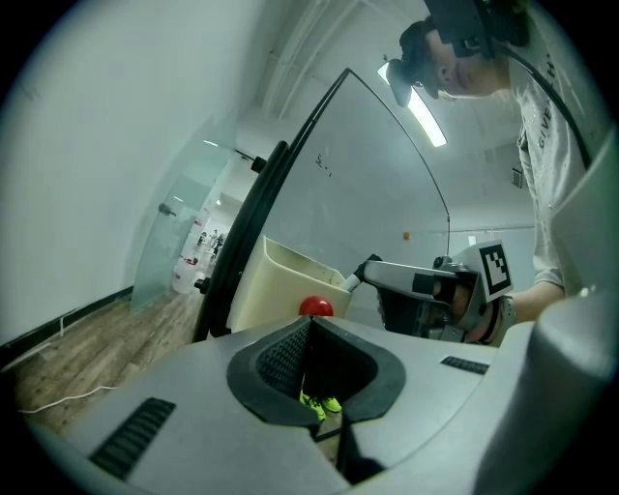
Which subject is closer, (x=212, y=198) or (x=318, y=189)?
(x=318, y=189)

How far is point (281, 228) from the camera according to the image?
9.08 inches

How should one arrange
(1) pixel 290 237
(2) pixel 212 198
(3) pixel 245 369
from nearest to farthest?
(3) pixel 245 369 < (1) pixel 290 237 < (2) pixel 212 198

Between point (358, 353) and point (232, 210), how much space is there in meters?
3.28

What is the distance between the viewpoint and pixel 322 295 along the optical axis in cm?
15.4

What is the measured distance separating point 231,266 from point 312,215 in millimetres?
160

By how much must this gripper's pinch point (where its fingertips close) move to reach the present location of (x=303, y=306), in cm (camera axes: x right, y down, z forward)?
(-1.5, 0.6, 2.8)

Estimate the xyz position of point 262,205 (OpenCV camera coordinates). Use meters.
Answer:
(-0.074, -0.064, 0.214)

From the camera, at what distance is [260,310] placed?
128mm

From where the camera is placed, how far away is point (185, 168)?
122.8 centimetres

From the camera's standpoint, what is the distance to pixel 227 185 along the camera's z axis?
2408mm

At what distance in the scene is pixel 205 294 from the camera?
18.3 centimetres

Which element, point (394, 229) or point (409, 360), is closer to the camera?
point (409, 360)

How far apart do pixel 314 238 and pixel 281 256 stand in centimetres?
9.0

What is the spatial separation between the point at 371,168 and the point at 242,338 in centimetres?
45.4

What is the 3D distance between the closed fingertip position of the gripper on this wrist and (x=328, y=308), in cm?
3.0

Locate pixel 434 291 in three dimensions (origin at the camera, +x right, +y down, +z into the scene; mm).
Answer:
(129, 47, 121)

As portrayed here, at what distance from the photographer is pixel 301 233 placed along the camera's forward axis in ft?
0.82

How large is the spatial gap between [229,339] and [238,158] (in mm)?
2976

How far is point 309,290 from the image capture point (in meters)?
0.15

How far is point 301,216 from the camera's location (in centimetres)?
24.8

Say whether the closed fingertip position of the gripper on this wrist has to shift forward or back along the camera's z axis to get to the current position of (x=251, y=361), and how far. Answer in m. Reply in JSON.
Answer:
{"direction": "back", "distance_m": 0.057}

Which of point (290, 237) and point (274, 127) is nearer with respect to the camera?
point (290, 237)

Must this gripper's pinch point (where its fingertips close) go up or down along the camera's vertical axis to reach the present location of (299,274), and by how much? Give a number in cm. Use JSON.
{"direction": "up", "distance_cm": 2.6}

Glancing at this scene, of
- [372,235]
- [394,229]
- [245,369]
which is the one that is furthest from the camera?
[394,229]

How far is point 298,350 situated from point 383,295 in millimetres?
138

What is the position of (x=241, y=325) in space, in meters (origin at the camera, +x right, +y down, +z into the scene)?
(-0.068, 0.078, 0.127)
